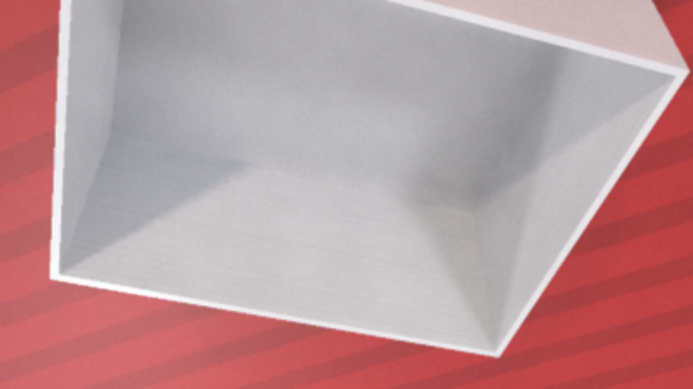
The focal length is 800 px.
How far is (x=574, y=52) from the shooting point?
240 millimetres

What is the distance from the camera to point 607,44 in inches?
7.04

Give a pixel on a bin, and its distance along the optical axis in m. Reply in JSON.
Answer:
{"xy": [343, 101], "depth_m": 0.267}

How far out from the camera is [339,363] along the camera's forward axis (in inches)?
14.60

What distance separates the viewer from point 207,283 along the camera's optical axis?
0.793ft

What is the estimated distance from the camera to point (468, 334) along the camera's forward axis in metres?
0.255

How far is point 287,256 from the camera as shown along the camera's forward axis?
0.258 meters

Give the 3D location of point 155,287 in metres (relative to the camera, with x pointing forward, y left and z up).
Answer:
(0.236, 0.056, -0.027)

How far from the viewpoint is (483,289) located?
0.271m

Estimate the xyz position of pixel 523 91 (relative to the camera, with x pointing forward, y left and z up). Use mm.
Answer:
(263, -58, 34)

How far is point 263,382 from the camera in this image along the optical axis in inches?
15.03
